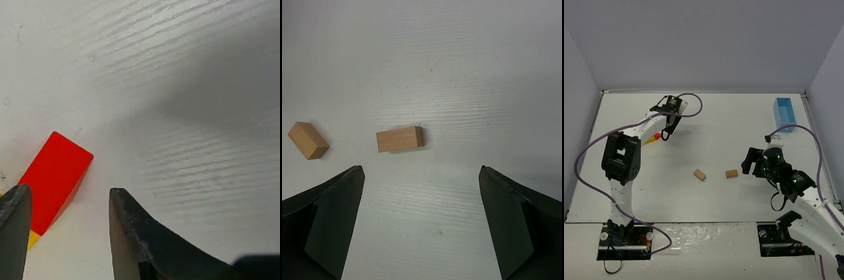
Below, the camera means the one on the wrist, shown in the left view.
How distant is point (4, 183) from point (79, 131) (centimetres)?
About 6 centimetres

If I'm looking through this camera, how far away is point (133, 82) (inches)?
About 7 inches

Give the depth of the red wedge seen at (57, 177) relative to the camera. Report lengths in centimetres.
About 19 centimetres

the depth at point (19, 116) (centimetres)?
About 20 centimetres

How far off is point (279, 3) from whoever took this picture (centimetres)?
About 15 centimetres

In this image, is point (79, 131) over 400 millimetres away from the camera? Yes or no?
No

